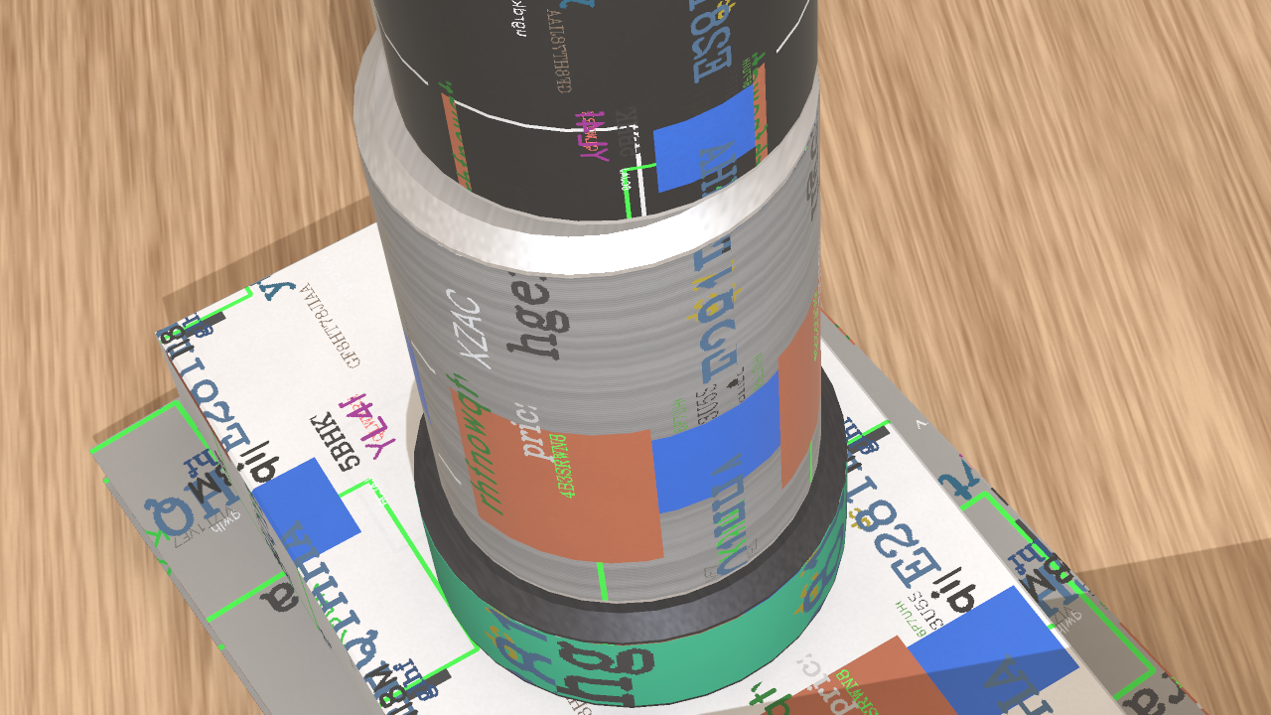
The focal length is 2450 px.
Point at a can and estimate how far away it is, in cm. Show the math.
Location: (609, 364)
Edge pixels: (399, 314), (820, 314)
Size in the image = 820 - 399 = 421 px
Physical size: about 7.2 cm
Distance = focal length * physical size / size in the image = 2450 * 7.2 / 421 = 41.9 cm
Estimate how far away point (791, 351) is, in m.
0.414
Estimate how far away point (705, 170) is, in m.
0.358
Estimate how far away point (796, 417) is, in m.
0.434
